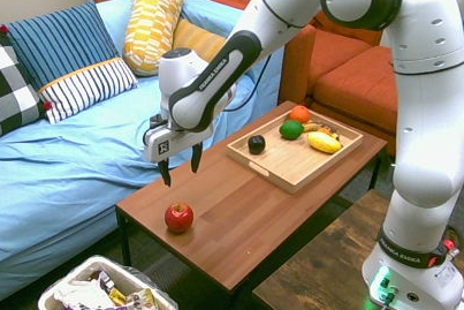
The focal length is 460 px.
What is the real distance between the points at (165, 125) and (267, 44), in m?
0.35
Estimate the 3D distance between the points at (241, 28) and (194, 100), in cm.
17.0
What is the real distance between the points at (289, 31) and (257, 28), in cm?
6.0
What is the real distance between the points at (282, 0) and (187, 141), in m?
0.45
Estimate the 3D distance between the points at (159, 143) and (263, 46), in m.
0.36
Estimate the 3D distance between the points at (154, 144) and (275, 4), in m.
0.43
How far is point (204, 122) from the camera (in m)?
0.94
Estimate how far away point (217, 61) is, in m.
0.87
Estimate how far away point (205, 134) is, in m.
1.18
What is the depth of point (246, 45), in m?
0.83
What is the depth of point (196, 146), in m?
1.18
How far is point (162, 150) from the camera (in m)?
1.10
